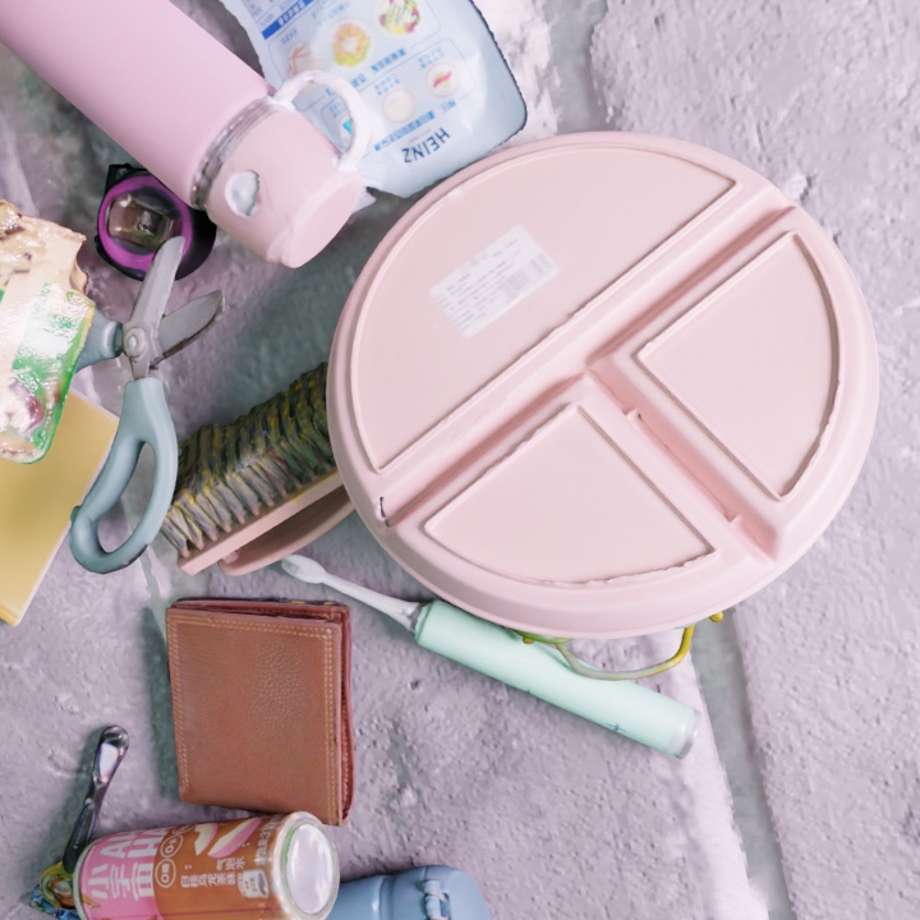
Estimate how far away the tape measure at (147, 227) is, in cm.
58.0
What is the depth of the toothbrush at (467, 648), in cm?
59.2
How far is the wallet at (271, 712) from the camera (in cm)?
63.4
